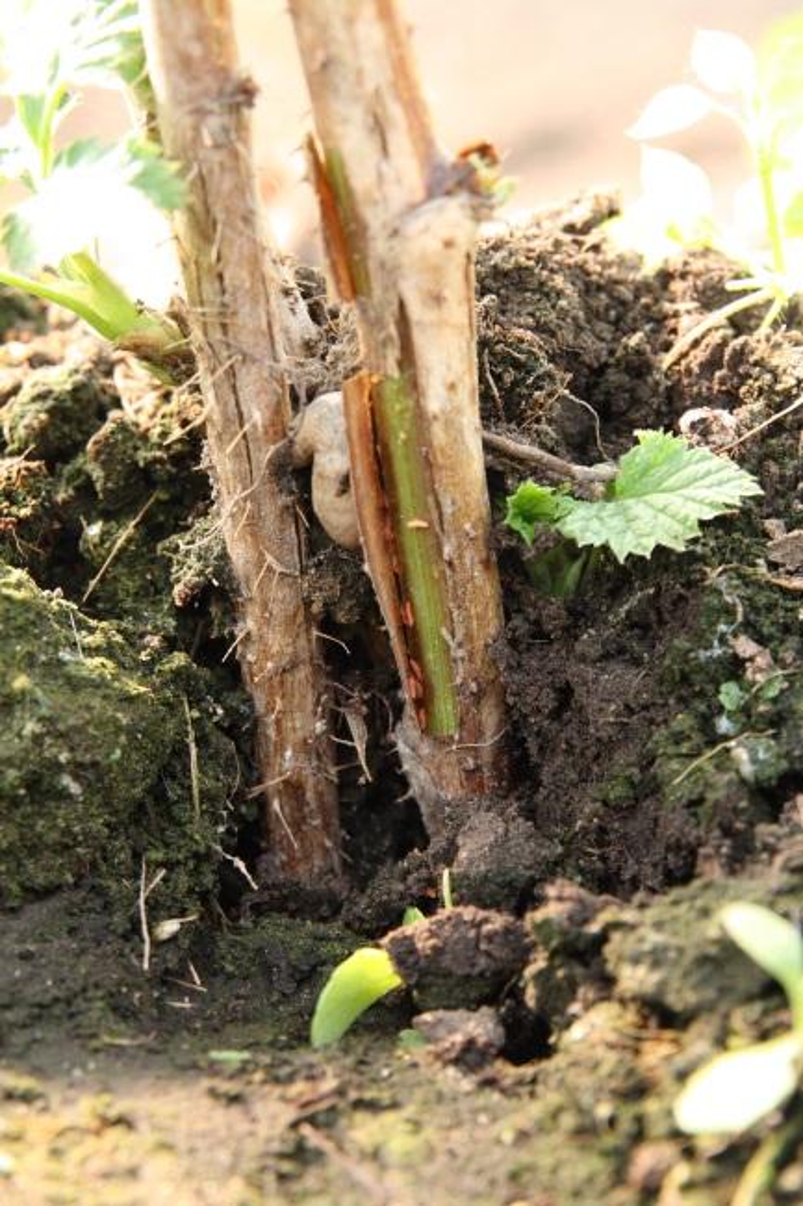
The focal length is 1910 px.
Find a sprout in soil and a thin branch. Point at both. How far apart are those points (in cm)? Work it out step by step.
Sprout in soil: at (629, 507), depth: about 25.1 cm
Thin branch: at (548, 461), depth: about 25.8 cm
Offset across the image: about 1.2 cm
Depth offset = 25.8 - 25.1 = 0.7 cm
Total distance = sqrt(offset across the image^2 + depth offset^2) = sqrt(1.2^2 + 0.7^2) = 1.4 cm
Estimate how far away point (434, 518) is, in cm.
24.8
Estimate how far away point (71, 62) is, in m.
0.237
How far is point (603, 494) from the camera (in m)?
0.259
